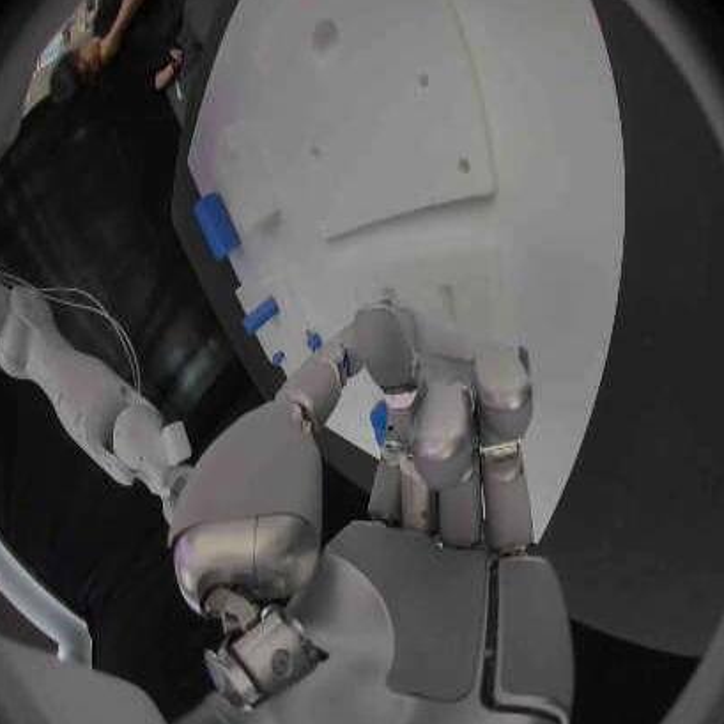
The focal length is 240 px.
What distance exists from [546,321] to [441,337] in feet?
0.179

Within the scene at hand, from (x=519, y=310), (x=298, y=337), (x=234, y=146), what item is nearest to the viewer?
(x=519, y=310)

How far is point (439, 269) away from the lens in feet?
0.345

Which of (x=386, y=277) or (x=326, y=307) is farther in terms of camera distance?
(x=326, y=307)

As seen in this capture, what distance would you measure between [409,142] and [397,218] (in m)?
0.034

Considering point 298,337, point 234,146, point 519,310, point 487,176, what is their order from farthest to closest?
point 298,337, point 234,146, point 519,310, point 487,176

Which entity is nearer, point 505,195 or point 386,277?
point 505,195

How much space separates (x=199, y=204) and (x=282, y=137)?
5.45 inches

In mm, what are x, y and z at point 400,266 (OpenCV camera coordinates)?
(20, -40, 120)

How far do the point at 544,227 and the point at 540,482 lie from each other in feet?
0.448

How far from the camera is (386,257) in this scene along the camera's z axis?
12.5 cm

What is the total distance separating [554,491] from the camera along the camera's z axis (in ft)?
0.404

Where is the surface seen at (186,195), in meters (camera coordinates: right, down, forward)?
(-0.292, -0.230, 0.299)

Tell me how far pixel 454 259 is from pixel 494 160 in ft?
0.126

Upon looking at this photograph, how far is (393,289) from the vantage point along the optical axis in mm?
132

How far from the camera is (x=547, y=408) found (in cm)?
10.4

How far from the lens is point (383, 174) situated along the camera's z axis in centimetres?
9.6

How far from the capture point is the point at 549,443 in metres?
0.112

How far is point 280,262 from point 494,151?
0.185m

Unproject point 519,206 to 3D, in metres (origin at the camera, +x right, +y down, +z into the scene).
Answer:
(0.061, -0.050, 0.073)

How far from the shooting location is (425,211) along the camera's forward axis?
101 mm

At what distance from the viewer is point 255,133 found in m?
0.133

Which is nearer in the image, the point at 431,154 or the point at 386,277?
the point at 431,154
